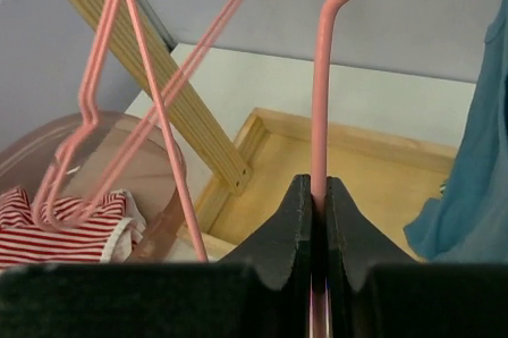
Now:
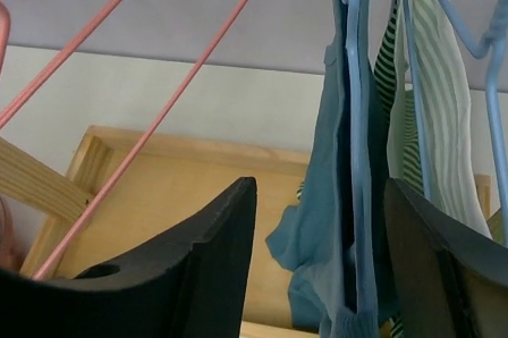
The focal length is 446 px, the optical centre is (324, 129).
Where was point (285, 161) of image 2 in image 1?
[429, 153]
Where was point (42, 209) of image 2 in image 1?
[211, 165]
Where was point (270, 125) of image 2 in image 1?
[416, 124]
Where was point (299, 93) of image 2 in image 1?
[447, 98]
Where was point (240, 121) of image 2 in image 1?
[387, 119]
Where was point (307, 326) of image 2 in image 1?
hidden
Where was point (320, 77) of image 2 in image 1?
[469, 85]
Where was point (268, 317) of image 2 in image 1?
hidden
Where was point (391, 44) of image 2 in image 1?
out of view
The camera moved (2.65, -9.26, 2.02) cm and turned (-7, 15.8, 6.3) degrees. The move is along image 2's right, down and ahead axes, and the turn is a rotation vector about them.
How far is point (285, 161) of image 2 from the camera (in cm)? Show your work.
Same point in image 1: (429, 153)
Lens distortion: small
Corrected for the turn = (429, 153) rotated by (7, -15.8, -6.3) degrees = (303, 94)
Shift in y = 94 − 161 = -67 px
Pixels from centre = 94 − 129 = -35 px
Depth = (focal length × move down − pixels from centre × move ahead) / shift = (446 × (-9.26) − (-35) × 2.02) / (-67) = (-4129.96 − (-70.7)) / (-67) = -4059.26 / (-67) = 60.6 cm
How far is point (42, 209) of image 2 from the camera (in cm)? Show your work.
Same point in image 1: (211, 165)
Lens distortion: small
Corrected for the turn = (211, 165) rotated by (7, -15.8, -6.3) degrees = (70, 132)
Shift in y = 132 − 209 = -77 px
Pixels from centre = 132 − 129 = 3 px
Depth = (focal length × move down − pixels from centre × move ahead) / shift = (446 × (-9.26) − 3 × 2.02) / (-77) = (-4129.96 − 6.06) / (-77) = -4136.02 / (-77) = 53.7 cm
